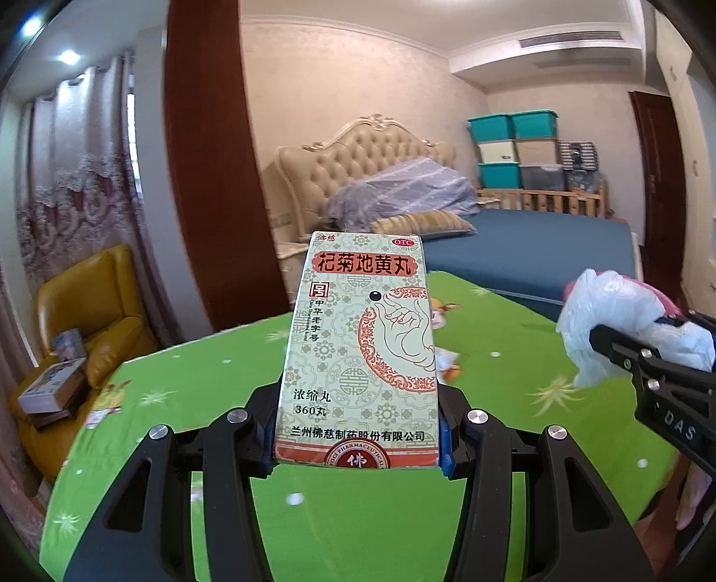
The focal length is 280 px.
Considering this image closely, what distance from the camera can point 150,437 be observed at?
0.06 meters

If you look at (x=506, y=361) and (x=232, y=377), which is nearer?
(x=506, y=361)

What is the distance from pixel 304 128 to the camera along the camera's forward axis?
1.91 metres

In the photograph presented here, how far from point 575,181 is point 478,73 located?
6.575ft

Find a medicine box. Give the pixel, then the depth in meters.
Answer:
[358,349], 0.092 meters

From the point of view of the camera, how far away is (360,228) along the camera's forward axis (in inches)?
67.53

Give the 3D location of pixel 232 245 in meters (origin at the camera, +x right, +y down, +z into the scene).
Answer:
(-0.373, -0.148, 0.737)

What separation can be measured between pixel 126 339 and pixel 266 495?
3.595 feet

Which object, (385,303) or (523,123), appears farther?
(523,123)

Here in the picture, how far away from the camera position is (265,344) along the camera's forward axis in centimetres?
45.3

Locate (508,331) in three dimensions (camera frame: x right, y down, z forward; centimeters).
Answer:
(21.3, 5.0, 35.4)

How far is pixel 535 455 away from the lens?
0.06 meters

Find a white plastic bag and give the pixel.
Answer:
[627, 318]

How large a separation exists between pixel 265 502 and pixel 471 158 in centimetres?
386.9

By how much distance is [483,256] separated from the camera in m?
1.07

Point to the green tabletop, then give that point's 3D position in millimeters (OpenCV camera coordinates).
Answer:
(188,381), at (-281, 140, 375)

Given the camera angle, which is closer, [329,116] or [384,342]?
[384,342]

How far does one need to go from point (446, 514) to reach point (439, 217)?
1471mm

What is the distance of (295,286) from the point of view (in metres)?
1.75

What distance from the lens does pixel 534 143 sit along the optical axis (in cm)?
237.1
